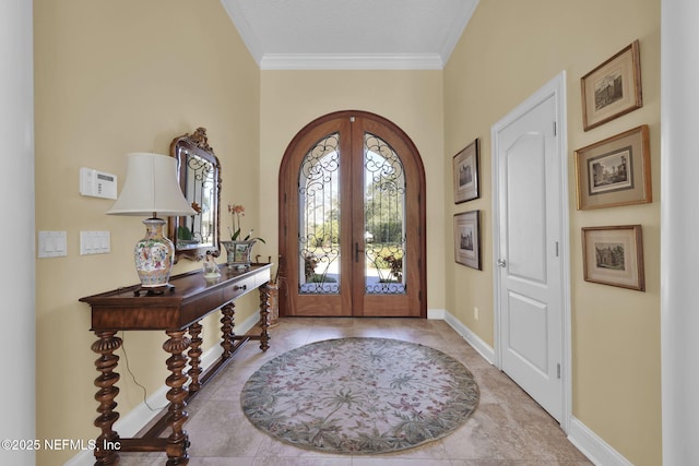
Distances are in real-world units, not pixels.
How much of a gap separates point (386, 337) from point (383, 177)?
213cm

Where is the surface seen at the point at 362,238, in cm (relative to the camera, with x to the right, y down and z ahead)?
(17, 8, 437)

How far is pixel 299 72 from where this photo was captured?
4414 millimetres

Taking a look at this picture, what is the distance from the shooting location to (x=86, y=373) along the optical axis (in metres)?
1.61

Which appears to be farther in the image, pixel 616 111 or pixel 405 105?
pixel 405 105

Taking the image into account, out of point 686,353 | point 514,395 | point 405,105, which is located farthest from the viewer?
point 405,105

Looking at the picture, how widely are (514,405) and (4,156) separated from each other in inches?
119

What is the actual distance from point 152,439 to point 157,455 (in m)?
0.20

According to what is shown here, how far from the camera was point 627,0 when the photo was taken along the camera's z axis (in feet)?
4.90

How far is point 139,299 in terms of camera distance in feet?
5.15

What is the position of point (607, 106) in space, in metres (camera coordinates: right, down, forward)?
(1.31, -0.64, 1.60)

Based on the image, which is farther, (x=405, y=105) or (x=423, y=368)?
(x=405, y=105)

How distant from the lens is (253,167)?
4.18 meters

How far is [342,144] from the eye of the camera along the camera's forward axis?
14.5 ft

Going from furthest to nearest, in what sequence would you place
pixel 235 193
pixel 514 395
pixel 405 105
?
1. pixel 405 105
2. pixel 235 193
3. pixel 514 395

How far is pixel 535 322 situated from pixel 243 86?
3.84 meters

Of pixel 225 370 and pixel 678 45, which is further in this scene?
pixel 225 370

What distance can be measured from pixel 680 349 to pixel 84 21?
9.65 ft

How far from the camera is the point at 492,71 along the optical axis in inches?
114

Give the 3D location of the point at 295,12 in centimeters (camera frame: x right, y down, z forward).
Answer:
(-60, -245, 352)

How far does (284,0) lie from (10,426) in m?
3.88

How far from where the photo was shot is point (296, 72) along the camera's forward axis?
4414 mm

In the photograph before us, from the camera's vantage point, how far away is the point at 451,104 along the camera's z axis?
4.05 m
